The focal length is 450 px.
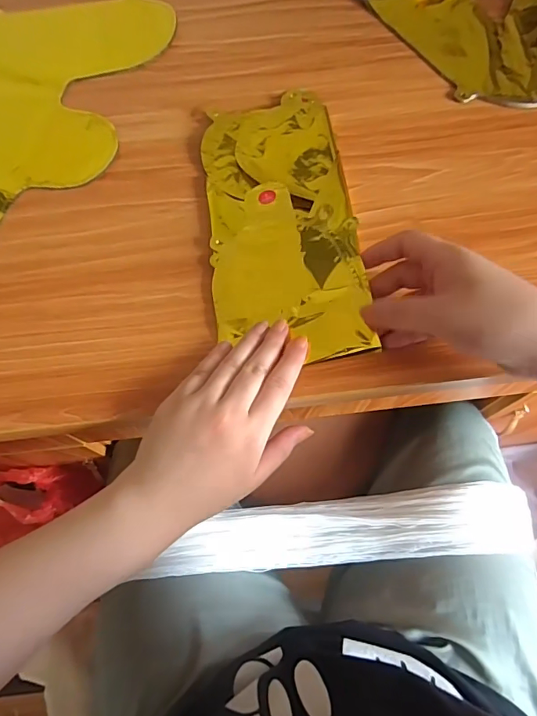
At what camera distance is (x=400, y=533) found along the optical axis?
49.9cm

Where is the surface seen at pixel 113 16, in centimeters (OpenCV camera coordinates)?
(-16.5, -36.3, 48.4)

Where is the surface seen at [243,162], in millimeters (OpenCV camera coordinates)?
(-23, -179, 417)

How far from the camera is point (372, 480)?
0.595m

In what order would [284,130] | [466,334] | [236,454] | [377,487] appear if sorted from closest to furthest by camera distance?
[466,334]
[236,454]
[284,130]
[377,487]

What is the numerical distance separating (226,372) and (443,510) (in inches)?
12.72

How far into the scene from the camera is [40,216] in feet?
1.317

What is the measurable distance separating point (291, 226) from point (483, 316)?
0.173 metres

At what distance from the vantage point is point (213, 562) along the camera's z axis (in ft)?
1.598

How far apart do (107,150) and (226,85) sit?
0.140 metres

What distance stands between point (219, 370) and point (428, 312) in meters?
0.148

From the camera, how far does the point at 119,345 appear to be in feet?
1.181

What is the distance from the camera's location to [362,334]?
34.2 centimetres

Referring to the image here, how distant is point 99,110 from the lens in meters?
0.448

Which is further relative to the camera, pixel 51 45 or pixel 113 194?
pixel 51 45

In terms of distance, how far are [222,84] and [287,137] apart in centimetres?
10.4

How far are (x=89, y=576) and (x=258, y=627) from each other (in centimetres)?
23.9

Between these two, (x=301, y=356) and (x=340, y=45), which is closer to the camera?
(x=301, y=356)

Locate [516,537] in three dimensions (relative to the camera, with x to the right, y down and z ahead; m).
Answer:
(0.269, 0.195, 0.493)

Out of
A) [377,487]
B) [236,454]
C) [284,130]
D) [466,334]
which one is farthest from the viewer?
[377,487]

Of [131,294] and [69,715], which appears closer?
[131,294]

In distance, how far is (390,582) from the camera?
0.502m

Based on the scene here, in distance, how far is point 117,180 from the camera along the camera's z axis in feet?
1.364
